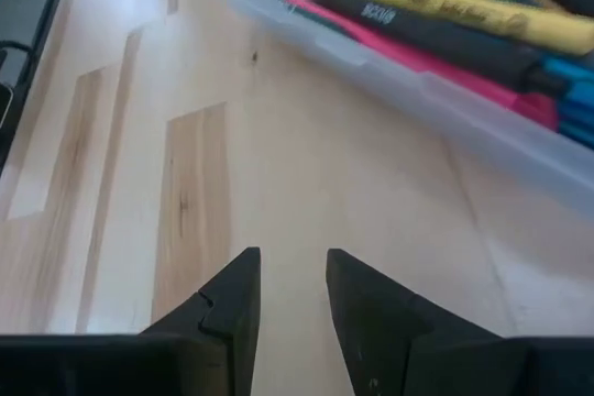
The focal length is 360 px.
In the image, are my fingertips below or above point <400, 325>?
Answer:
The fingertips appear above point <400, 325> in the image.
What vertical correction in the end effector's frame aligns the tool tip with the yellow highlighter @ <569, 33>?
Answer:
Shift 65 mm up.
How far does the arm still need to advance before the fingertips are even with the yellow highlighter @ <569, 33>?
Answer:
Roughly 19 mm ahead of the tips.
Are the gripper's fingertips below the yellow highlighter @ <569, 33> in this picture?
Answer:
Yes.
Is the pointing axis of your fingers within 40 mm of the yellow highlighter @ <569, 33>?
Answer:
No.
